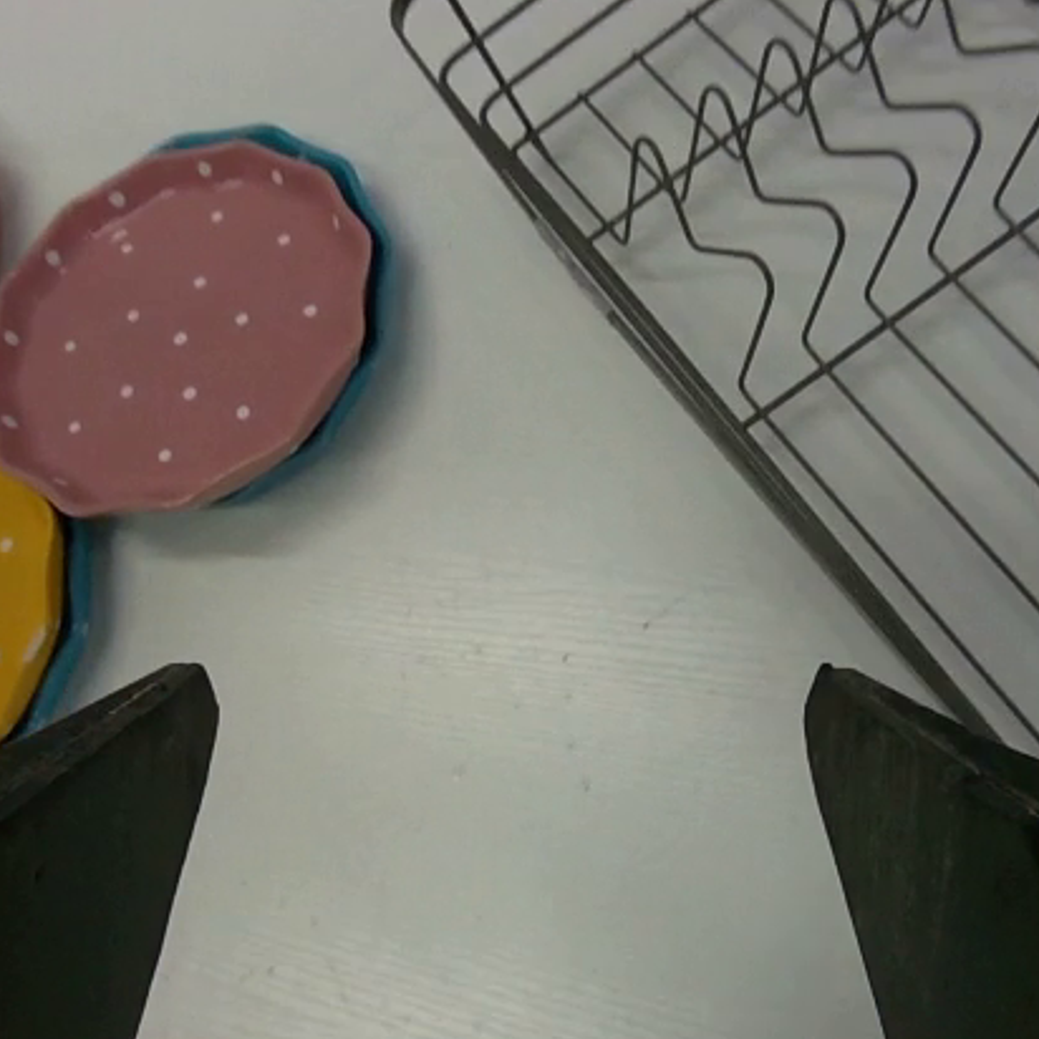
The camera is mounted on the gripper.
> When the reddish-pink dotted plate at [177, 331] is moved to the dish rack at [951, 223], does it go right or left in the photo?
Right
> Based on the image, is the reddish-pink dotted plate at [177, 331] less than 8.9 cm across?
No
